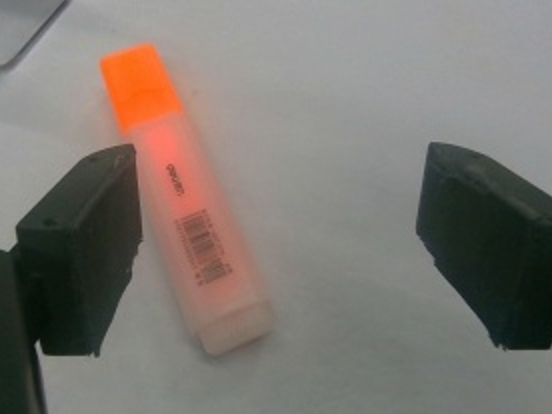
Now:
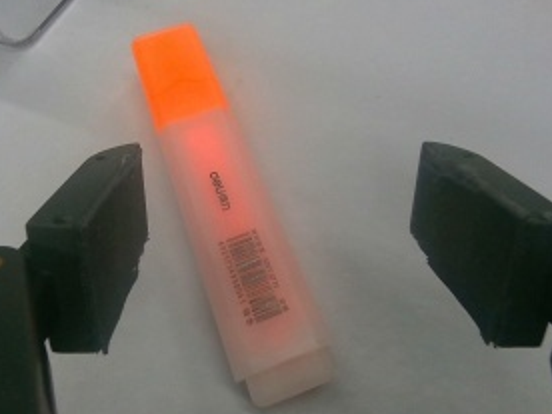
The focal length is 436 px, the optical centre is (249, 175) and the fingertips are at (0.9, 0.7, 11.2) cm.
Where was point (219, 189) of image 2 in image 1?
[174, 177]
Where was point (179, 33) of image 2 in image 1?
[140, 51]
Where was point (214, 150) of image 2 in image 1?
[170, 146]
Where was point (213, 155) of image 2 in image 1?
[169, 150]
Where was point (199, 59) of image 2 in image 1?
[157, 72]
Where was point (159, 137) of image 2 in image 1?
[124, 138]
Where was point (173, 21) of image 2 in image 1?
[135, 42]
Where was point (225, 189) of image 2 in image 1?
[179, 177]
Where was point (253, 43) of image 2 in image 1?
[207, 59]
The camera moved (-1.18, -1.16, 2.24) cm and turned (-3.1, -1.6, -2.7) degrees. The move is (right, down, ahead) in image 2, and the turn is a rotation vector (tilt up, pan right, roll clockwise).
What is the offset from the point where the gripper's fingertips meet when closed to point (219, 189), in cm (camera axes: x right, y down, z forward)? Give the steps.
Same point in image 1: (174, 177)
Lens distortion: small
Corrected for the turn = (174, 177) rotated by (3.1, 1.6, 2.7) degrees = (187, 150)
Shift in y = 150 - 189 = -39 px
Pixels from centre = 150 - 175 = -25 px
Depth = (focal length * move down - pixels from centre * move ahead) / shift = (436 * (-1.16) - (-25) * 2.24) / (-39) = (-505.76 - (-56)) / (-39) = -449.76 / (-39) = 11.5 cm
Right of the camera = (x - centre x) * depth / focal length = (219 - 249) * 11.5 / 436 = -0.8 cm
Down from the camera = (y - centre y) * depth / focal length = (189 - 175) * 11.5 / 436 = 0.4 cm
From the fingertips = (right, down, depth) - fingertips = (-0.8, 0.4, 11.5) - (0.9, 0.7, 11.2) = (-1.7, -0.3, 0.3) cm
Between the fingers? yes
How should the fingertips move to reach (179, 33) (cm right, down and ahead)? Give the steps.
Same point in image 1: (140, 51)
Lens distortion: small
Corrected for the turn = (140, 51) rotated by (3.1, 1.6, 2.7) degrees = (158, 21)
Shift in x = 158 - 179 = -21 px
Pixels from centre = 158 - 249 = -91 px
Depth = (focal length * move right - pixels from centre * move ahead) / shift = (436 * (-1.18) - (-91) * 2.24) / (-21) = (-514.48 - (-203.84)) / (-21) = -310.64 / (-21) = 14.8 cm
Right of the camera = (x - centre x) * depth / focal length = (179 - 249) * 14.8 / 436 = -2.4 cm
Down from the camera = (y - centre y) * depth / focal length = (33 - 175) * 14.8 / 436 = -4.8 cm
From the fingertips = (right, down, depth) - fingertips = (-2.4, -4.8, 14.8) - (0.9, 0.7, 11.2) = (-3.3, -5.5, 3.6) cm
Between the fingers? no
